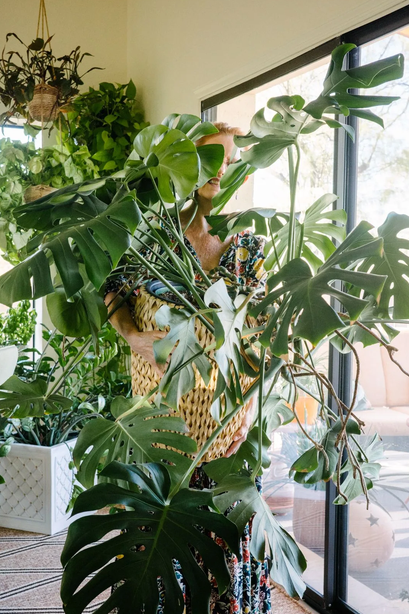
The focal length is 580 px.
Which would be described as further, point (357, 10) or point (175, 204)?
point (357, 10)

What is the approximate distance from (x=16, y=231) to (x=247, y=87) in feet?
4.58

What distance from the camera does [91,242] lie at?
839mm

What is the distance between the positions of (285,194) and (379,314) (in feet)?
4.61

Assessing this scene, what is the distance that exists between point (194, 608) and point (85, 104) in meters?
3.05

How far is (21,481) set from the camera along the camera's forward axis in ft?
9.04

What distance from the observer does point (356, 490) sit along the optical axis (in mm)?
1225

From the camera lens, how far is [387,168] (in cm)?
183

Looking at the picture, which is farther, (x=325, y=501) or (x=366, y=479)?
(x=325, y=501)

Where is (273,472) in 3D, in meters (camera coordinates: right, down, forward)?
(0.29, 0.69, 2.41)

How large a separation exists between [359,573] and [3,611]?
1.27 m

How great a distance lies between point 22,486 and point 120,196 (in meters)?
2.24

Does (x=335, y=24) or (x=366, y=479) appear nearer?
(x=366, y=479)

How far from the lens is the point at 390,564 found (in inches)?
72.0

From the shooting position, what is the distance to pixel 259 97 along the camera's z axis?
2.48m

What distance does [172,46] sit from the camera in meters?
2.96

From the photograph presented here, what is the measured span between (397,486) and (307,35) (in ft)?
4.83

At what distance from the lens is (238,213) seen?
1.21 m

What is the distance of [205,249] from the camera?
1553 mm

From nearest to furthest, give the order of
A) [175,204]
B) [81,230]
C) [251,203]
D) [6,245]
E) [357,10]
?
[81,230] < [175,204] < [357,10] < [251,203] < [6,245]

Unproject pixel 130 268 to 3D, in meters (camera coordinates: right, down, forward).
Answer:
(-0.18, -0.09, 1.45)

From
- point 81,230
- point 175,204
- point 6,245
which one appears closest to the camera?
point 81,230

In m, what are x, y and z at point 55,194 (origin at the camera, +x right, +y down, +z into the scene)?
(-0.25, -0.19, 0.98)
